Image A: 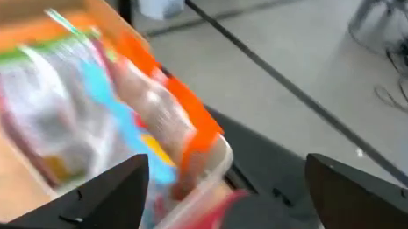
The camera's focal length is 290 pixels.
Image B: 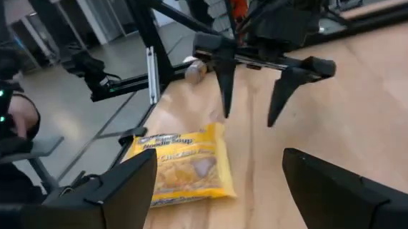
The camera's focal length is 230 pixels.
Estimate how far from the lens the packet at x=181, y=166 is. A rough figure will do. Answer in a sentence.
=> That's 0.3 m.
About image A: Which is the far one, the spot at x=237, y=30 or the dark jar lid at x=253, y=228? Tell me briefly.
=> the spot at x=237, y=30
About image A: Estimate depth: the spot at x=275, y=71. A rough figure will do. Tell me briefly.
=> 1.8 m, roughly.
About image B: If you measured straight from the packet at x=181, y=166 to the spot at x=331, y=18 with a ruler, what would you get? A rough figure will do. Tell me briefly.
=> About 0.5 m apart.
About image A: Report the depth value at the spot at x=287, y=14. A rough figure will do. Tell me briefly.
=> Around 2.4 m.
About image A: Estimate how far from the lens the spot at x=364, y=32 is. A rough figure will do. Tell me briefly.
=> Estimated at 2.3 m.
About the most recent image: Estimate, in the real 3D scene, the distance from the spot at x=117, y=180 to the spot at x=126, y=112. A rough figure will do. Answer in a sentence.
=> I get 2.9 m.
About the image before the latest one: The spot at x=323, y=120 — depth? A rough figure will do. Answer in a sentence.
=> The camera is 1.6 m from the spot at x=323, y=120.
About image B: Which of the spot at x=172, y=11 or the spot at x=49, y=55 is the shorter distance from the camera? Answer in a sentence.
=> That would be the spot at x=172, y=11.
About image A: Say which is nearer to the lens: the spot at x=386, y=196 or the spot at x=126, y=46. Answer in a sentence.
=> The spot at x=386, y=196 is closest.
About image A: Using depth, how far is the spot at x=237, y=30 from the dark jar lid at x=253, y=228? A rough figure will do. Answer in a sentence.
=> I'd say 2.1 m.
